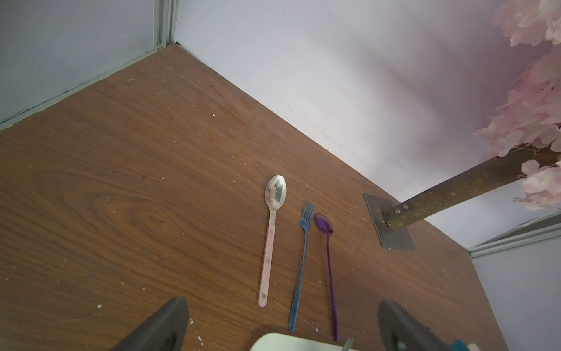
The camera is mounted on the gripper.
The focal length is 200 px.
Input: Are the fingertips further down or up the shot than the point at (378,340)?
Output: up
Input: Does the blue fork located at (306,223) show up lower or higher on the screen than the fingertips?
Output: higher
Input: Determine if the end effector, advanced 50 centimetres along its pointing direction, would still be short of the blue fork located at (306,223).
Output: no
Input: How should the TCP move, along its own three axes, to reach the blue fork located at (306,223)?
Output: right: 5.3 centimetres / down: 14.8 centimetres / forward: 26.6 centimetres
